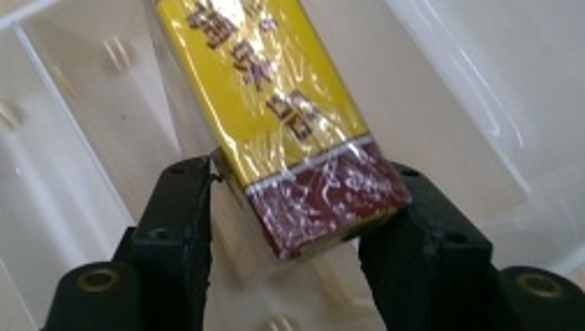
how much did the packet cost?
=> Can't tell, the photo doesn't show a price.
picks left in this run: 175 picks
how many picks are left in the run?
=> There are 175 picks left.
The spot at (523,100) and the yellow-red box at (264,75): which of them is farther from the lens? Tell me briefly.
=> The spot at (523,100) is the farther one.
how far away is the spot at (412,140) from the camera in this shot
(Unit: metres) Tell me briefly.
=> It's about 0.216 m away.
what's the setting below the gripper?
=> a pale plastic tray with compartments
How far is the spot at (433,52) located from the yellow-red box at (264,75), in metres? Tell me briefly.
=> Around 0.163 m.
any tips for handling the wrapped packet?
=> Grip it gently by the sides so the packet doesn't get crushed and the shiny wrap doesn't slip.
